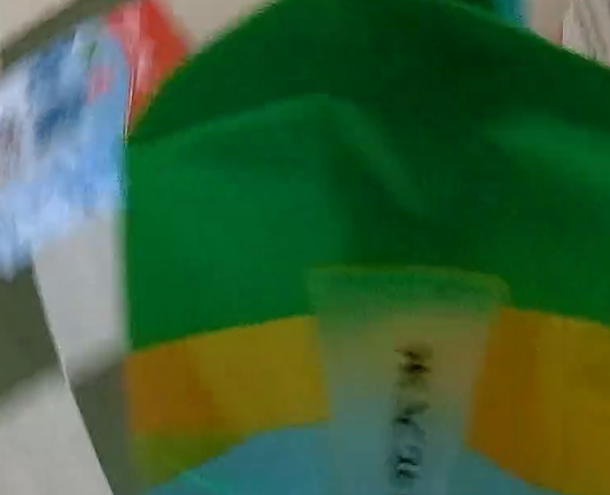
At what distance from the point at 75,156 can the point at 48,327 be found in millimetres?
59

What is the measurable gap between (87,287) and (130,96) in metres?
0.07

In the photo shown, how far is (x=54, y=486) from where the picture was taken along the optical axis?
0.13m

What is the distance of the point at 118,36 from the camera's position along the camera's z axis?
0.17 metres

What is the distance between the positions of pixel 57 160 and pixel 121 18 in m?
0.06

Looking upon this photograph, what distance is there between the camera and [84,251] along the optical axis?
14.8 centimetres

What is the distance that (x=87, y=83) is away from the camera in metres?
0.17

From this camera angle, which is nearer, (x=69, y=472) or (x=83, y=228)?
(x=69, y=472)

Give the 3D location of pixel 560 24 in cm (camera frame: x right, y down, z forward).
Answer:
(8.8, -8.6, 15.3)

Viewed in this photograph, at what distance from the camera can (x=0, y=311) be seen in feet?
0.48

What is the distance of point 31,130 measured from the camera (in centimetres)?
16.7

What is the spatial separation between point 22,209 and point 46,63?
0.210ft

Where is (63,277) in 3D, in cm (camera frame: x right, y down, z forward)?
(-7.7, 0.6, 14.7)

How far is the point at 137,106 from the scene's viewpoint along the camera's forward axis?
159mm

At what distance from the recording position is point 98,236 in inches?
5.88
